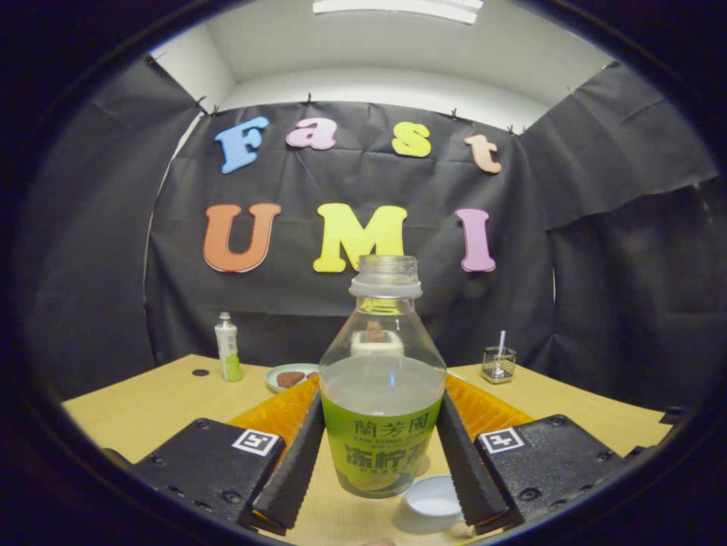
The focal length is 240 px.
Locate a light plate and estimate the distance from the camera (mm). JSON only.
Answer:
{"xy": [273, 379], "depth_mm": 537}

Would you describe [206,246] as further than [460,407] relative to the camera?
Yes

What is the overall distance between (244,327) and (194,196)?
2.068 ft

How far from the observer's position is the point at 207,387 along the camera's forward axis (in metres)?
0.430

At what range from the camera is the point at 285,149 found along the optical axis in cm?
85.6

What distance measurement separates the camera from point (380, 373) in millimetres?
95

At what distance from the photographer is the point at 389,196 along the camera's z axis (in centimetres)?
88.0

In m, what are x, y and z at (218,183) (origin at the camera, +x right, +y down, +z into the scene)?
(-0.592, -0.410, 0.792)

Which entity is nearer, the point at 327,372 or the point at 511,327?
the point at 327,372

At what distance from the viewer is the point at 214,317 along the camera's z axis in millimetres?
711

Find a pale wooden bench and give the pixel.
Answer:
[140,409]

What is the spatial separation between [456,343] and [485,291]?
25.1 cm

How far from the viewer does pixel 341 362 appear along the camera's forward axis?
0.102 metres

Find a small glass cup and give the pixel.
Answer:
(498, 363)

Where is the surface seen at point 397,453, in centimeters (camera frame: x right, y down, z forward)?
(1.5, 10.4, 8.8)

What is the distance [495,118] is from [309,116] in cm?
110.9

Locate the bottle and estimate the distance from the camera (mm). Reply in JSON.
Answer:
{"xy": [382, 394], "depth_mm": 90}

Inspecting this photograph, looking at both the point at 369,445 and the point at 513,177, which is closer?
the point at 369,445

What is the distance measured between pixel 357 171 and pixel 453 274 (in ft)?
1.920

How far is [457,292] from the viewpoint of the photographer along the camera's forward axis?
0.833 metres

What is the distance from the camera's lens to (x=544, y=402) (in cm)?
33.4

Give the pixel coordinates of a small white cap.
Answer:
(433, 496)
